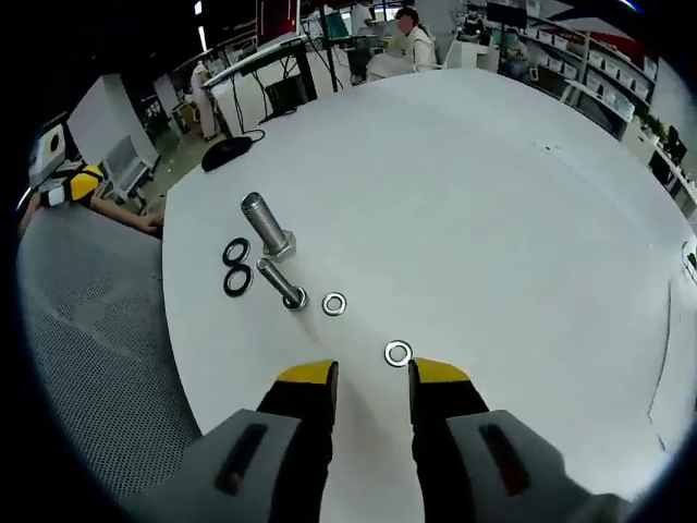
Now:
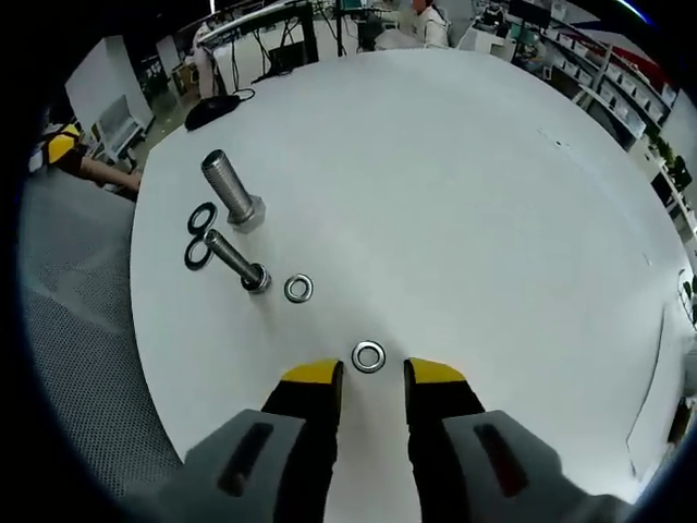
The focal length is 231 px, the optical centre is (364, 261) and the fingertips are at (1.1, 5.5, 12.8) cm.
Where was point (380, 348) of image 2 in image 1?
[408, 346]
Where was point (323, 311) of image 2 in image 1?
[357, 321]
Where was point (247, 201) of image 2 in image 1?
[281, 235]
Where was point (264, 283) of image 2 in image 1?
[303, 303]
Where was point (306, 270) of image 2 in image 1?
[338, 289]
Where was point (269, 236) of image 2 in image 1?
[301, 264]
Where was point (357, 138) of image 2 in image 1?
[368, 172]
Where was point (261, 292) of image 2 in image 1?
[301, 310]
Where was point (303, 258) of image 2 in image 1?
[333, 280]
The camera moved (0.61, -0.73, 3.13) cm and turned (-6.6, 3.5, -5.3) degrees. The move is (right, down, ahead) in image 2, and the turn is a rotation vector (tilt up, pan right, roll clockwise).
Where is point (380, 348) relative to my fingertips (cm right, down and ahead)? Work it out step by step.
Same point in image 1: (408, 346)
Lens distortion: small
Corrected for the turn = (408, 346) rotated by (6.6, -3.5, 5.3) degrees = (386, 319)
Disparity in y = 319 - 348 = -29 px
Pixels from centre = 319 - 261 = 58 px
Depth = (focal length * move down - pixels from centre * move ahead) / disparity = (231 * (-0.73) - 58 * 3.13) / (-29) = (-168.63 - 181.54) / (-29) = -350.17 / (-29) = 12.1 cm
Right of the camera ~ 0.9 cm
Down from the camera ~ 4.8 cm
Offset = (right, down, depth) - fingertips = (0.9, 4.8, 12.1) - (1.1, 5.5, 12.8) = (-0.2, -0.7, -0.7) cm
Between the fingers? yes
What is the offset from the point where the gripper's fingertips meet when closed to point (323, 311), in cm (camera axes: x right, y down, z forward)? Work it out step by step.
Same point in image 1: (357, 321)
Lens distortion: small
Corrected for the turn = (357, 321) rotated by (6.6, -3.5, 5.3) degrees = (339, 292)
Disparity in y = 292 - 311 = -19 px
Pixels from centre = 292 - 261 = 31 px
Depth = (focal length * move down - pixels from centre * move ahead) / disparity = (231 * (-0.73) - 31 * 3.13) / (-19) = (-168.63 - 97.03) / (-19) = -265.66 / (-19) = 14.0 cm
Right of the camera = (x - centre x) * depth / focal length = (323 - 364) * 14.0 / 231 = -2.5 cm
Down from the camera = (y - centre y) * depth / focal length = (311 - 261) * 14.0 / 231 = 3.0 cm
Offset = (right, down, depth) - fingertips = (-2.5, 3.0, 14.0) - (1.1, 5.5, 12.8) = (-3.6, -2.5, 1.2) cm
Between the fingers? no
